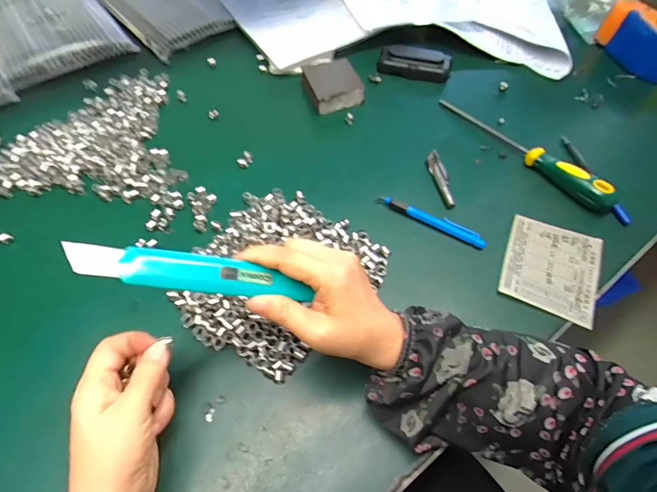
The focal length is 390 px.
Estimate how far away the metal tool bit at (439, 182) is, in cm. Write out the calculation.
Opposite edges: (429, 153), (454, 206)
Actual span parallel to the image plane ≈ 7.0 cm
Apparent span = √((454 - 429)² + (206 - 153)²) = 59 px
Distance from the camera = focal length · actual span / apparent span = 390 · 7.0 / 59 = 46.3 cm
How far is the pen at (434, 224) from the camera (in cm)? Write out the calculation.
Opposite edges: (383, 198), (485, 246)
Actual span parallel to the image plane ≈ 12.4 cm
Apparent span = √((485 - 383)² + (246 - 198)²) = 113 px
Distance from the camera = focal length · actual span / apparent span = 390 · 12.4 / 113 = 42.8 cm
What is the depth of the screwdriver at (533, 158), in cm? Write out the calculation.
Opposite edges: (439, 104), (617, 197)
Actual span parallel to the image plane ≈ 24.2 cm
Apparent span = √((617 - 439)² + (197 - 104)²) = 201 px
Distance from the camera = focal length · actual span / apparent span = 390 · 24.2 / 201 = 47.0 cm
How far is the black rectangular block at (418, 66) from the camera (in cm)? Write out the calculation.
Opposite edges: (379, 57), (450, 70)
Actual span parallel to the image plane ≈ 10.7 cm
Apparent span = √((450 - 379)² + (70 - 57)²) = 72 px
Distance from the camera = focal length · actual span / apparent span = 390 · 10.7 / 72 = 58.0 cm
